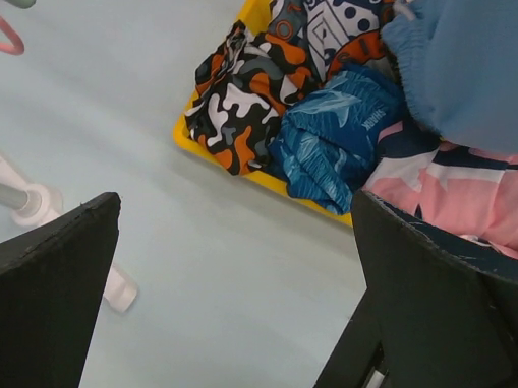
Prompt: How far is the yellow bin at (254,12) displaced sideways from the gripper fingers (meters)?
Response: right by 0.021

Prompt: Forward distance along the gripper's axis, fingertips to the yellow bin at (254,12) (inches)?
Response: 13.8

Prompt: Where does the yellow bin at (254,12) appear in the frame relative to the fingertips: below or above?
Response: above

